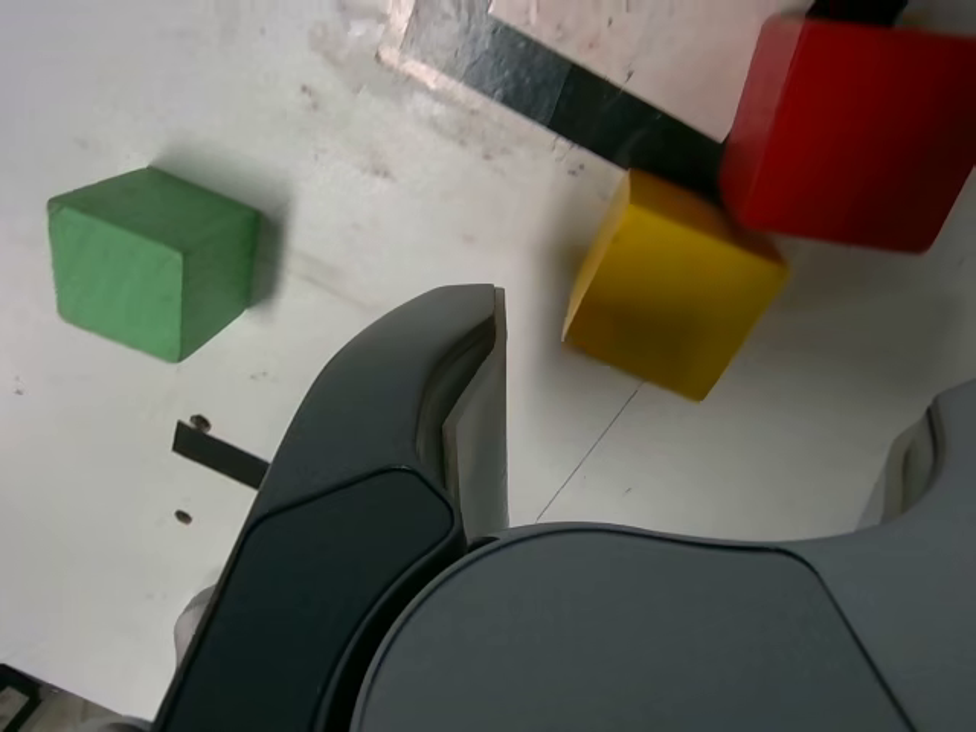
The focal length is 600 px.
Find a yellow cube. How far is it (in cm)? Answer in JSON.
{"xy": [671, 298], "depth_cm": 14.1}
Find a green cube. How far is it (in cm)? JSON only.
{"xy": [145, 260], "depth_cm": 16.4}
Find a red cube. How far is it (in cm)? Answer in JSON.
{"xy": [854, 128], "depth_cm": 11.7}
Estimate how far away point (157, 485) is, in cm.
27.6
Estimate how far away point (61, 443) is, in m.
0.274
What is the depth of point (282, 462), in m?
0.079
